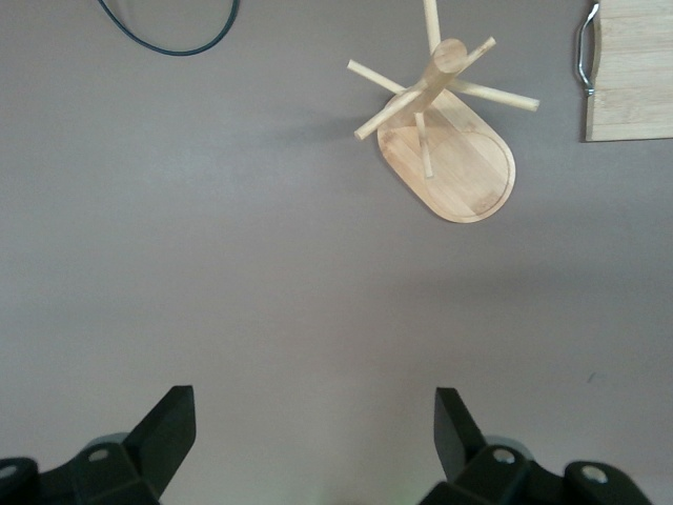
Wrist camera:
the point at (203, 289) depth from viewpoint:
0.641 metres
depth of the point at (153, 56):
0.587 metres
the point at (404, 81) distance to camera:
0.575 metres
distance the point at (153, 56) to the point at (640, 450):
0.966 metres
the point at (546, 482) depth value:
0.102 metres
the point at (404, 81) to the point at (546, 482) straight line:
0.564 metres
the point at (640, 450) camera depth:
0.648 metres
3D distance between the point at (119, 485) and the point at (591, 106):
0.662 metres
